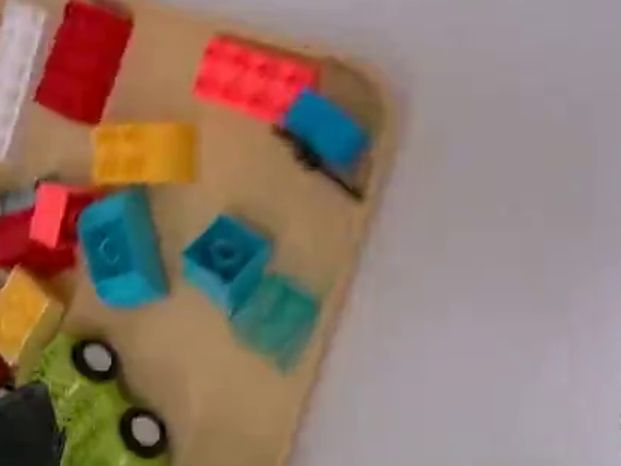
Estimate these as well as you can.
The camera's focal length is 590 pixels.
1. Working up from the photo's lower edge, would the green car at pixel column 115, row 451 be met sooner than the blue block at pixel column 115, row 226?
Yes
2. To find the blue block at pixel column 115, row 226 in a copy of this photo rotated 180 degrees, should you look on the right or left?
Right
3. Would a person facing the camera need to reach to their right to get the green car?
Yes
